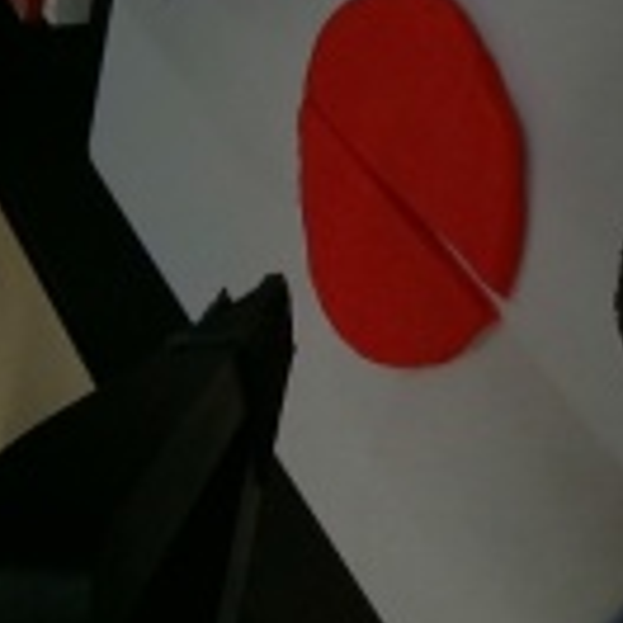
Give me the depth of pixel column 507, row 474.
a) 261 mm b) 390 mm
a) 261 mm
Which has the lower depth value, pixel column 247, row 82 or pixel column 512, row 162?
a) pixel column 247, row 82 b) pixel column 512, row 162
b) pixel column 512, row 162
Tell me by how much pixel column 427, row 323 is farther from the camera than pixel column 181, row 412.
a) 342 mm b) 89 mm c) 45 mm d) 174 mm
d) 174 mm
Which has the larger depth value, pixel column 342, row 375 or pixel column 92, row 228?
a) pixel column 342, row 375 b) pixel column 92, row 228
b) pixel column 92, row 228
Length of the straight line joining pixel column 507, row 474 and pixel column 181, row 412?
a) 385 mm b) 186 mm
b) 186 mm
